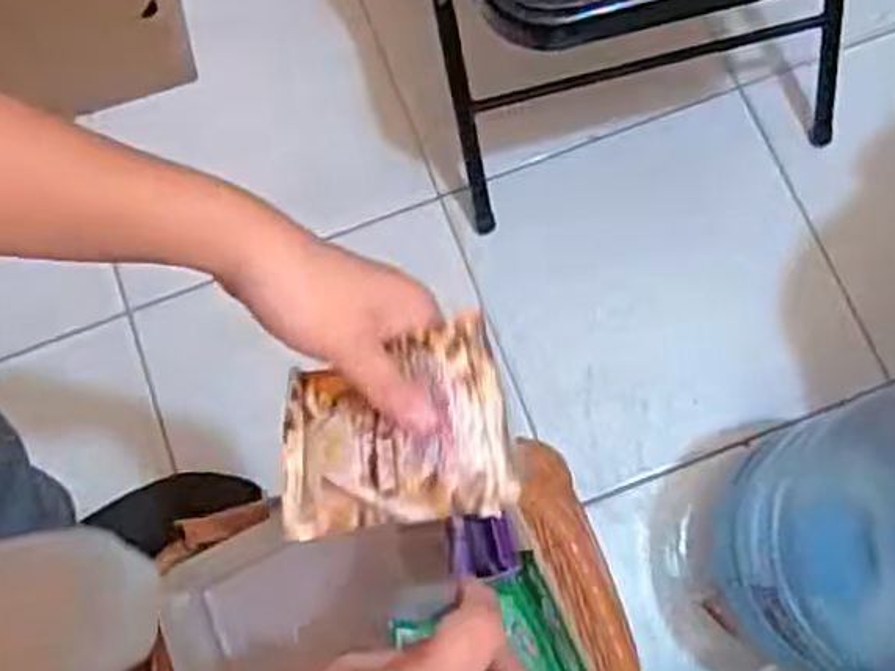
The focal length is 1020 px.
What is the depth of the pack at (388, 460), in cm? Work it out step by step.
Edges: (282, 428), (509, 428)
Actual size: about 9.9 cm
Size in pixels = 509 - 282 = 227 px
Distance from the camera = focal length * actual size / size in pixels = 1020 * 9.9 / 227 = 44.5 cm
